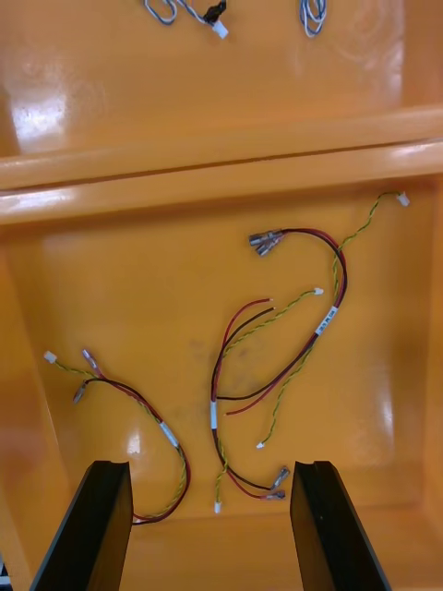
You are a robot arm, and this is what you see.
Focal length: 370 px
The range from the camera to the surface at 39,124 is 24 cm.
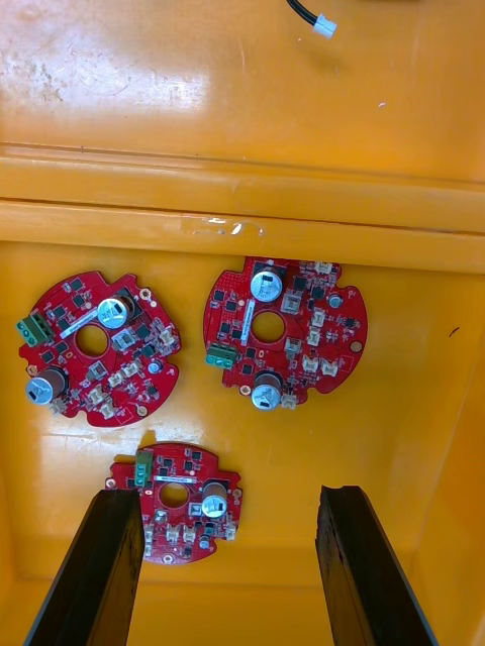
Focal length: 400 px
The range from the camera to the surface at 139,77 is 19 cm.
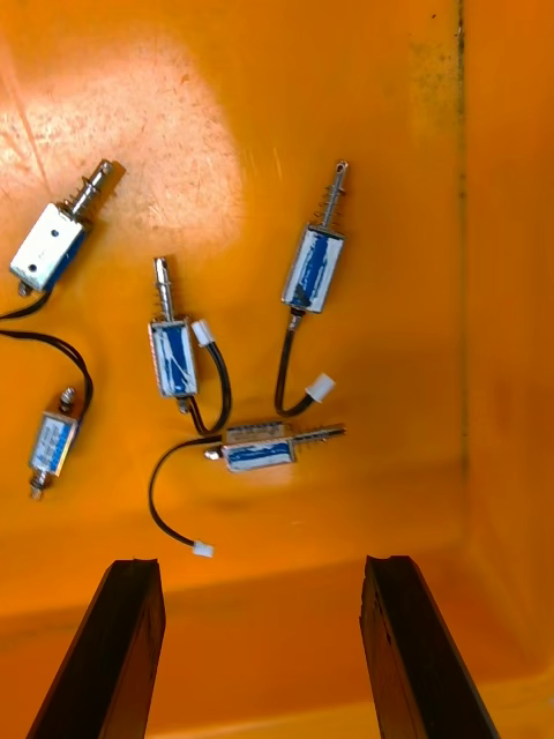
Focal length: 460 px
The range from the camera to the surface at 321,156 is 16 cm.
